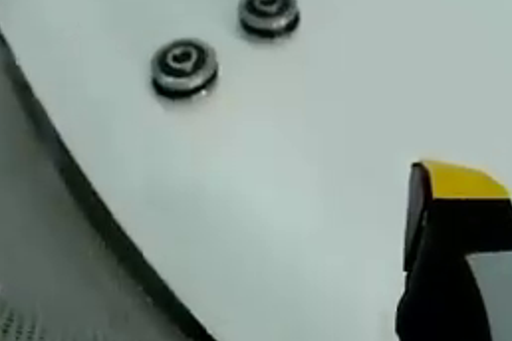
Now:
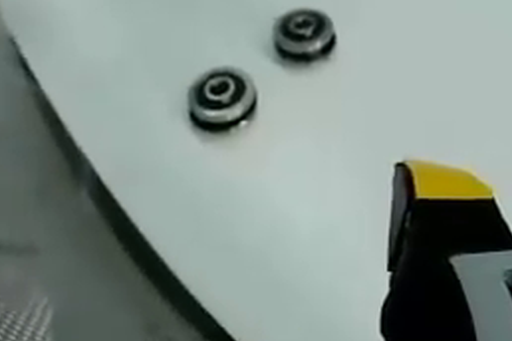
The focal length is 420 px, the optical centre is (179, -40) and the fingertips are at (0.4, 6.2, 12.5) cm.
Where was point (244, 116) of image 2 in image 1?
[205, 85]
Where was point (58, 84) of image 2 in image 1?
[27, 50]
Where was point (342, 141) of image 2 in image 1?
[300, 115]
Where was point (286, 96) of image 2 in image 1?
[248, 69]
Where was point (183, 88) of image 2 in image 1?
[147, 56]
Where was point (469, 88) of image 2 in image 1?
[430, 75]
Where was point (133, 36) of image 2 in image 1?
[104, 6]
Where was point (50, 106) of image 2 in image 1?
[19, 70]
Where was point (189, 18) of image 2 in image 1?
out of view
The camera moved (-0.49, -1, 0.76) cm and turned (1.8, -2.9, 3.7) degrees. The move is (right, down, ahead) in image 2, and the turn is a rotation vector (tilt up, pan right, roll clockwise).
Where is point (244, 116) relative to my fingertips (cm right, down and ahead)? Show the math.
Match in image 1: (205, 85)
Lens distortion: too large to triangulate
Depth ~ 23.1 cm
Right of the camera ~ 3.8 cm
Down from the camera ~ 9.1 cm
Offset = (right, down, depth) - fingertips = (3.8, 9.1, 23.1) - (0.4, 6.2, 12.5) = (3.4, 2.9, 10.6) cm
Is that point where the fingertips would close? no
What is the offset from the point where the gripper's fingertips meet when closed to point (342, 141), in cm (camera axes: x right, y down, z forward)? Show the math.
Match in image 1: (300, 115)
Lens distortion: too large to triangulate
Depth ~ 20.9 cm
Right of the camera ~ 9.2 cm
Down from the camera ~ 10.3 cm
Offset = (right, down, depth) - fingertips = (9.2, 10.3, 20.9) - (0.4, 6.2, 12.5) = (8.8, 4.1, 8.4) cm
Is that point where the fingertips would close? no
